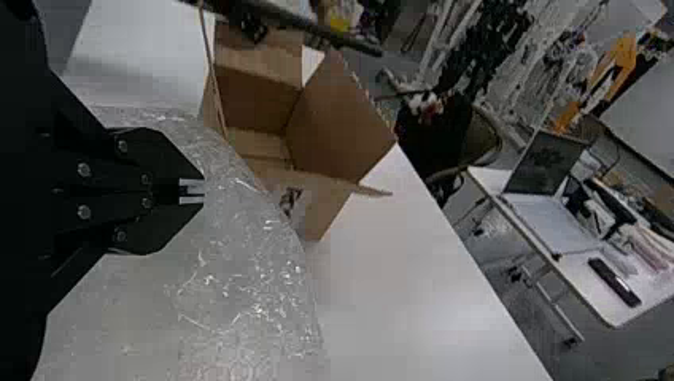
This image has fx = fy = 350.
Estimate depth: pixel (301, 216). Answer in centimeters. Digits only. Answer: 39
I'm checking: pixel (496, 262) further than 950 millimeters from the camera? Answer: Yes
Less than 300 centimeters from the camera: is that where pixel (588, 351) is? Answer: Yes
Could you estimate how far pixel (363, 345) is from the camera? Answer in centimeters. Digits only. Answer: 37
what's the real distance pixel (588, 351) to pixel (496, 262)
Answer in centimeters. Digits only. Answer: 66
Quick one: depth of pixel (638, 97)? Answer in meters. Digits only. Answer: 7.28
